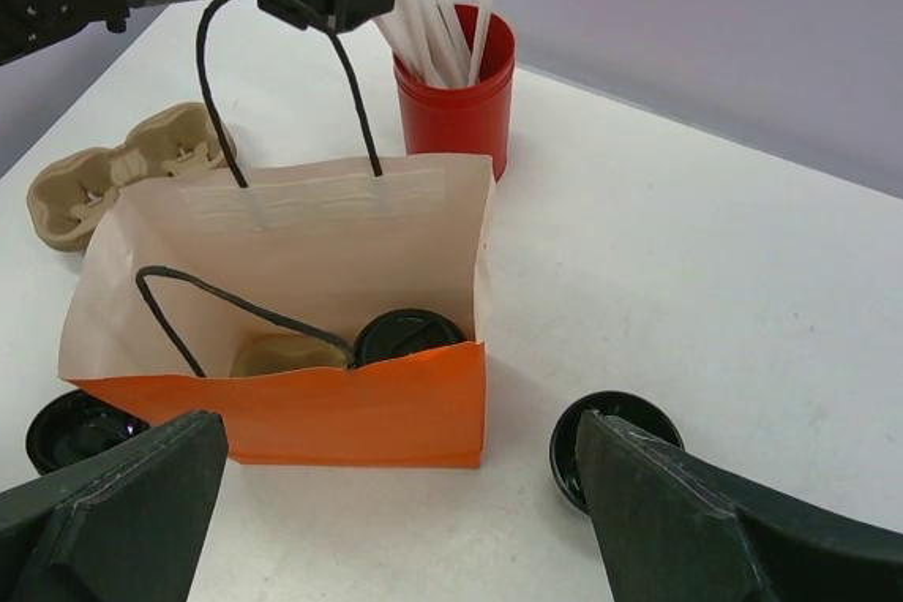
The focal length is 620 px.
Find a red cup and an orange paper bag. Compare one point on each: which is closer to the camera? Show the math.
Red cup: at (444, 119), depth ≈ 54.1 cm
Orange paper bag: at (332, 245), depth ≈ 40.5 cm
Depths: 40.5 < 54.1
Answer: orange paper bag
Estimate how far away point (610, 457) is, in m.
0.119
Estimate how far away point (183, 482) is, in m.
0.118
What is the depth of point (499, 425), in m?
0.539
